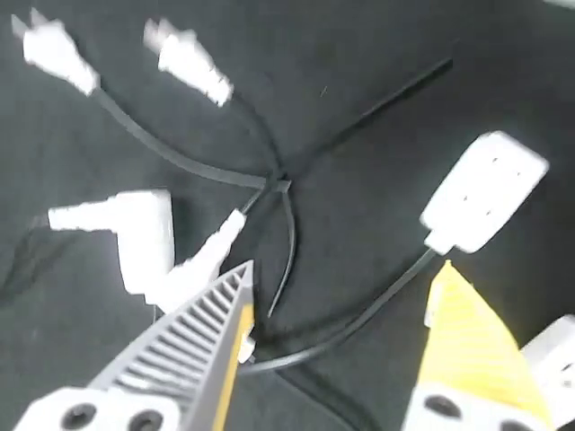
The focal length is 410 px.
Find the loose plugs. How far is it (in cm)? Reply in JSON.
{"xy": [190, 65], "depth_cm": 21.4}
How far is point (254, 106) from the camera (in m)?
0.219
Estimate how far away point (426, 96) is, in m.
0.206
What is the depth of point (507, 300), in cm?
20.2
